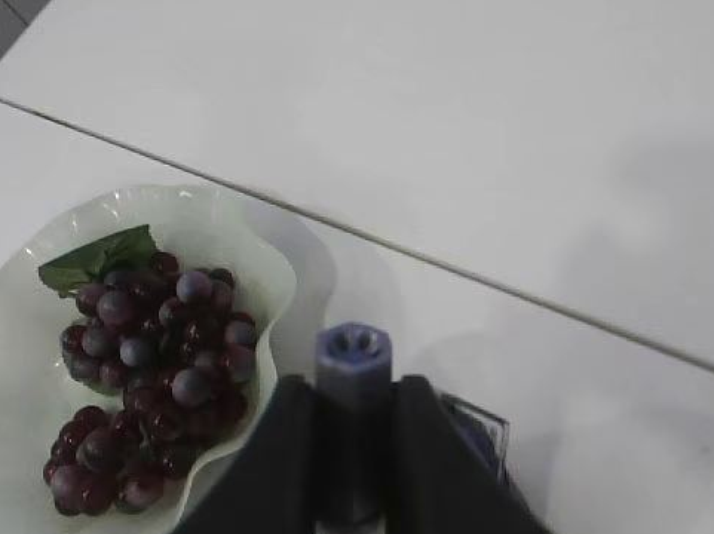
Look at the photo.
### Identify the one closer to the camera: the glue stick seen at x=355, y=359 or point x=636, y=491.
The closer one is the glue stick seen at x=355, y=359.

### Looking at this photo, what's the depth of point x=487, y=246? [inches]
Estimated at 16.4 inches.

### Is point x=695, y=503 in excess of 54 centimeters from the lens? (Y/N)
N

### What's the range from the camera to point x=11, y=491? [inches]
The camera is 15.8 inches from point x=11, y=491.

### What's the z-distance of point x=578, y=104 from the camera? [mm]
About 442 millimeters.

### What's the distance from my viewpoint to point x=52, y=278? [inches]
Point x=52, y=278 sits about 17.1 inches away.

